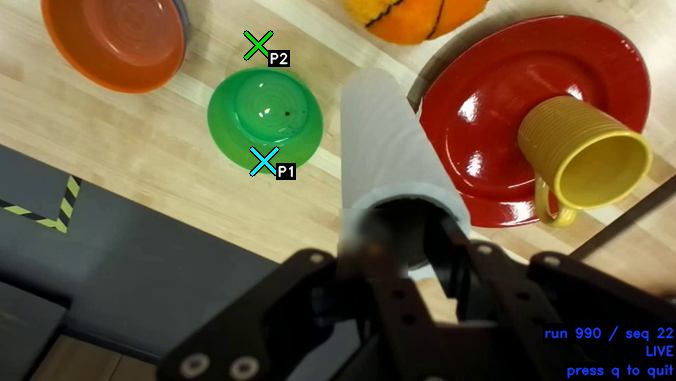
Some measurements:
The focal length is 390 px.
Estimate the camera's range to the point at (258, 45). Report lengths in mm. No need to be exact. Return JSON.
{"result_mm": 399}
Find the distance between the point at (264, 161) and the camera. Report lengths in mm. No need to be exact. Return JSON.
{"result_mm": 438}
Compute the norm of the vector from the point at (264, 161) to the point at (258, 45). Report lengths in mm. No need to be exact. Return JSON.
{"result_mm": 122}
